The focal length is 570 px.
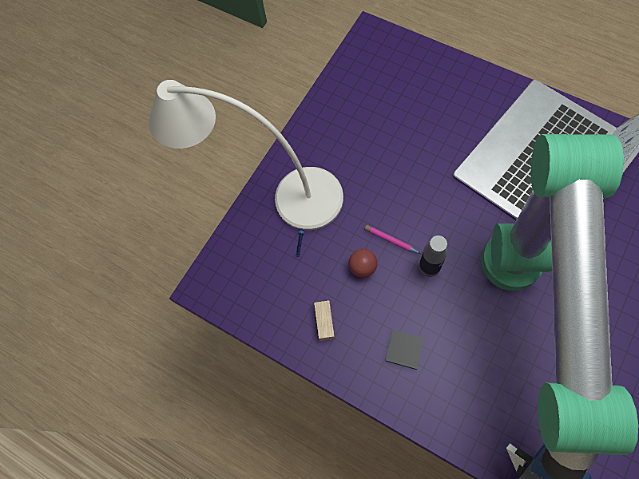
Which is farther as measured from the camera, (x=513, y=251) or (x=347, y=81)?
(x=347, y=81)

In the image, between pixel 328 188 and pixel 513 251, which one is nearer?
pixel 513 251

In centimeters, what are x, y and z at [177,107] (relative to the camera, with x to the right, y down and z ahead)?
(-23.8, -22.2, 95.0)

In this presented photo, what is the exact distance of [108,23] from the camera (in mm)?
2328

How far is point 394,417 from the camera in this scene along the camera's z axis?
3.380 ft

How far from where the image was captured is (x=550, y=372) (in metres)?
1.040

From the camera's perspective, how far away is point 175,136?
0.988 m

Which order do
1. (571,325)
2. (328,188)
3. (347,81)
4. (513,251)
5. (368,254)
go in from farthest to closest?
(347,81) → (328,188) → (368,254) → (513,251) → (571,325)

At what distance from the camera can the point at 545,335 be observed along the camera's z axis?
1064 mm

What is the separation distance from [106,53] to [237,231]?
1.484m

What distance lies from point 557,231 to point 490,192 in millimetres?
407

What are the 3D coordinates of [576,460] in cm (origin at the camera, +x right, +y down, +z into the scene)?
(33.9, 29.2, 74.7)

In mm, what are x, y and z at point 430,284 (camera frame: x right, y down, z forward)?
(219, 89, 1113)

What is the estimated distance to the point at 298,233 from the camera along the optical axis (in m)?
1.162

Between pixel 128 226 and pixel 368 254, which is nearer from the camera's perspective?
pixel 368 254

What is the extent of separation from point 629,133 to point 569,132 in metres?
0.136

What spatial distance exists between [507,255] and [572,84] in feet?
4.535

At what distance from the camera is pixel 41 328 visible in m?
1.882

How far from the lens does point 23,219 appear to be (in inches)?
79.99

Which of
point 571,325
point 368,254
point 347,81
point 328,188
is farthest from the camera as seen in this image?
point 347,81

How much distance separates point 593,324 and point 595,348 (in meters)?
0.030

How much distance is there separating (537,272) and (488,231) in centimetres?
13.0

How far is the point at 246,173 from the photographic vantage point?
2.040 m
